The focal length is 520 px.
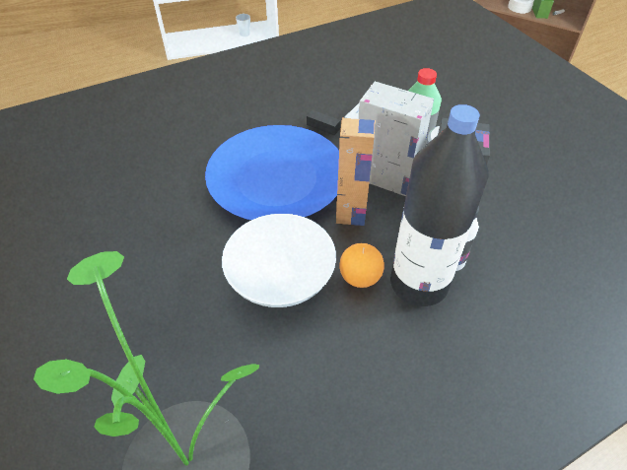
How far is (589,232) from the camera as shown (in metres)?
0.833

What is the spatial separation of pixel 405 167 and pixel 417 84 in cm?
14.7

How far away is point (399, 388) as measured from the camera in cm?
66.8

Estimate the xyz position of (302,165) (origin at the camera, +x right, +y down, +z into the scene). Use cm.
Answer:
(-2.0, -12.7, 92.9)

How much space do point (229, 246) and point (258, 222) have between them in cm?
6.2

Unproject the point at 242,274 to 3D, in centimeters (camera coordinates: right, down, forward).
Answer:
(-10.5, 5.8, 76.5)

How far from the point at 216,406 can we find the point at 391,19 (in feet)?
3.504

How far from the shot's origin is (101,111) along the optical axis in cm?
103.4

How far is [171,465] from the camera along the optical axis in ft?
1.666

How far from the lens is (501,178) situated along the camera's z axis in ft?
2.991

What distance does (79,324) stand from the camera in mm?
730

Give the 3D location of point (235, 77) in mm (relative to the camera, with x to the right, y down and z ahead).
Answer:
(-170, -342, 1111)

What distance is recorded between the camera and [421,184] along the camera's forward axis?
22.85 inches

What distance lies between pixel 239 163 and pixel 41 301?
38.3 centimetres

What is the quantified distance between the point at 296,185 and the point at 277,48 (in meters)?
0.454

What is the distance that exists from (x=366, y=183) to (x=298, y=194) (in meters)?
0.156

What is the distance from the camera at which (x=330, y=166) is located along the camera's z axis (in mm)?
913

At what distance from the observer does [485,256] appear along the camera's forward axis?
80.2cm
